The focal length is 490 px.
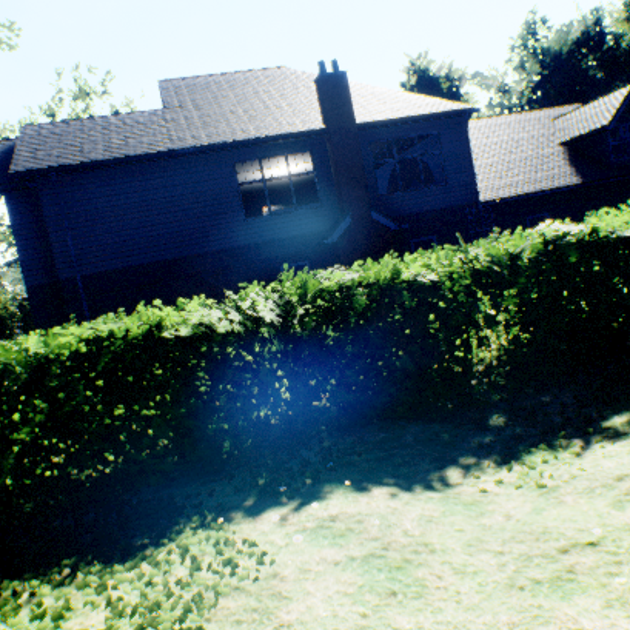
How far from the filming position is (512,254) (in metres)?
8.40

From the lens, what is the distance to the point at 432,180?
2804 centimetres

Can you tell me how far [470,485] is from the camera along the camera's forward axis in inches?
224

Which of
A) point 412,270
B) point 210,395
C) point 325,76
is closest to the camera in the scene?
point 210,395

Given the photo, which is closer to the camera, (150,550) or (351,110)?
(150,550)

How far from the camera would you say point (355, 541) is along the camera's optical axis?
4.64 meters

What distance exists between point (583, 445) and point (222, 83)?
19427mm

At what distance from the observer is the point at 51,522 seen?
6.18 metres

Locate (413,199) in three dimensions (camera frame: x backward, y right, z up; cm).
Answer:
(-1828, 360, 433)

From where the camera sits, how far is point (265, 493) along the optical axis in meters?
5.83

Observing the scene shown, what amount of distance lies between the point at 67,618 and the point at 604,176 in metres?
22.6

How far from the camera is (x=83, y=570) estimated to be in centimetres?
487

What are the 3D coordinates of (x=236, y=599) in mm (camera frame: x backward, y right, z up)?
(-4066, -653, -2310)

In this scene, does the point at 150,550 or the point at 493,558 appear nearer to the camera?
the point at 493,558

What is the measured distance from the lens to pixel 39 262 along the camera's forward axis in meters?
15.6

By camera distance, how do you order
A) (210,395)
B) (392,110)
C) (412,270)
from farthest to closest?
(392,110) > (412,270) > (210,395)

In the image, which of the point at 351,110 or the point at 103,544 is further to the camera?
the point at 351,110

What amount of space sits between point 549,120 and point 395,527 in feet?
82.1

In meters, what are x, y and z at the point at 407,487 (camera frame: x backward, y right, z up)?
(-5.71, 1.03, -1.94)

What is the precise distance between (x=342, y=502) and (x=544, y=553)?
6.36 ft

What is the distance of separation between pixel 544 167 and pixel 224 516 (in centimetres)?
2036

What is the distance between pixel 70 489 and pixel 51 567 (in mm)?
1564

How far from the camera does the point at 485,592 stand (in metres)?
3.84
